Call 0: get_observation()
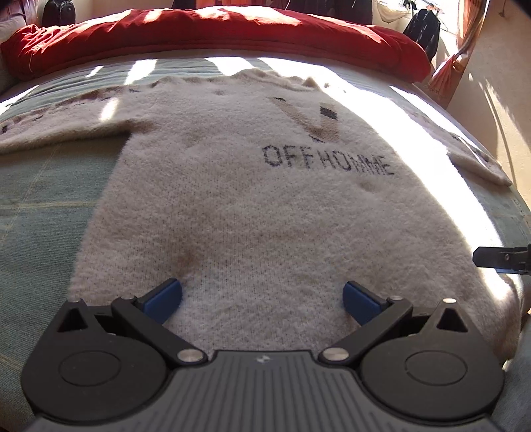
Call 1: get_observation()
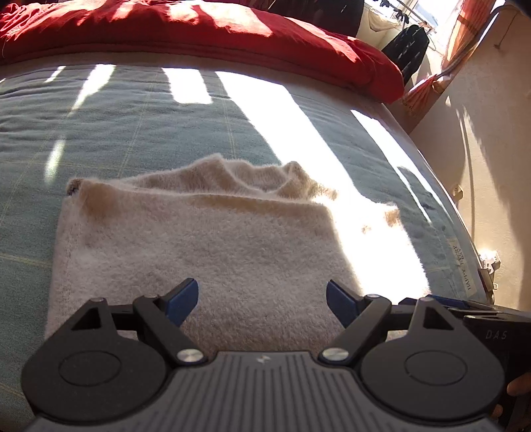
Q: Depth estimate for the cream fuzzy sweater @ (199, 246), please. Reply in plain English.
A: It's 229 mm away.
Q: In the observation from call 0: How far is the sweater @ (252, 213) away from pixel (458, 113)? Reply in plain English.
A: Roughly 2156 mm.
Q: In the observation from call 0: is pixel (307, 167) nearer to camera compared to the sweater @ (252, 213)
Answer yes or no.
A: No.
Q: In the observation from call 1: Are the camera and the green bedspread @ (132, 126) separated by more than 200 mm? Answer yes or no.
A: Yes.
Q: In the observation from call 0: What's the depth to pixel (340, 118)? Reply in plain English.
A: About 321 mm.
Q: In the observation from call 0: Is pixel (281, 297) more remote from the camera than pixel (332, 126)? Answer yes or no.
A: No.
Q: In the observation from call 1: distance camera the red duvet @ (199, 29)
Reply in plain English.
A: The red duvet @ (199, 29) sits about 535 mm away.
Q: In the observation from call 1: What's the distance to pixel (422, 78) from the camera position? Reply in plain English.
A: Around 1582 mm.
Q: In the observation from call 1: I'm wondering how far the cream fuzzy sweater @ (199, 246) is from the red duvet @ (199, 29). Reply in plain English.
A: Just about 669 mm.
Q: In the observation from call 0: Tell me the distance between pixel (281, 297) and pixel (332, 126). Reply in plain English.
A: That's roughly 244 mm.
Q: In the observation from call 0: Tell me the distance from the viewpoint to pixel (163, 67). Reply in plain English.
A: I'd estimate 453 mm.
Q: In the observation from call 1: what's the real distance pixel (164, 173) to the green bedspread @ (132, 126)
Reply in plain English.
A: 148 mm or so.
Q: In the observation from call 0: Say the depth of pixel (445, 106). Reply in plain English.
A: About 1484 mm from the camera.
